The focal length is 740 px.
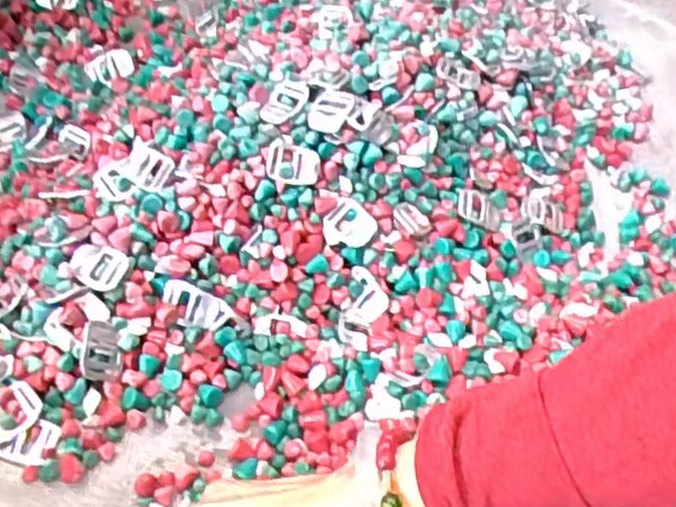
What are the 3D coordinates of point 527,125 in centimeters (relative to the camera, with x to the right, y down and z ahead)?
(16.1, -10.8, 62.8)

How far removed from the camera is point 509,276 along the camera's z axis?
56.9 cm

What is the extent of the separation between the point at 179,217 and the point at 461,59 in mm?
277

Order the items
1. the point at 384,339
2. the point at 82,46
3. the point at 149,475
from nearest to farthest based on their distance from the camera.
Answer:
the point at 149,475
the point at 384,339
the point at 82,46

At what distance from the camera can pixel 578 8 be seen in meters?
0.775

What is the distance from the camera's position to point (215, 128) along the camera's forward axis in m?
0.557

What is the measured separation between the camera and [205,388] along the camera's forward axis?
0.500 m

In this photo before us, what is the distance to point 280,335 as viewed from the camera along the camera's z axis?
0.524 metres

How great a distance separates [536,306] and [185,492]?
0.871 ft

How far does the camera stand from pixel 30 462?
467 millimetres

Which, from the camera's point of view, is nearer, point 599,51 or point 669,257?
point 669,257

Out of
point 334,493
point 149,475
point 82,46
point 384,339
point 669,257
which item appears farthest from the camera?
point 82,46

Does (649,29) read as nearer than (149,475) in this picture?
No

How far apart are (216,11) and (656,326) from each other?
0.574 meters

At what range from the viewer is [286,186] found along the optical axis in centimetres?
54.1

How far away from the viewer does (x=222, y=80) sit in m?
0.592

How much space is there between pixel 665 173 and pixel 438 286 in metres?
0.282

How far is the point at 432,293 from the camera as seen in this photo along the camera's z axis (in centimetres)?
53.0

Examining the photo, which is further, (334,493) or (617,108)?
(617,108)

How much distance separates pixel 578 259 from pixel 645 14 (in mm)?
367

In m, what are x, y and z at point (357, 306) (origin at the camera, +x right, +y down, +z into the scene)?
(0.014, 0.039, 0.539)

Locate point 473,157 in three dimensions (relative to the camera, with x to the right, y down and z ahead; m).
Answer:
(0.110, -0.078, 0.604)

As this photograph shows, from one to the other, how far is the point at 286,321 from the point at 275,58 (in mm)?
221
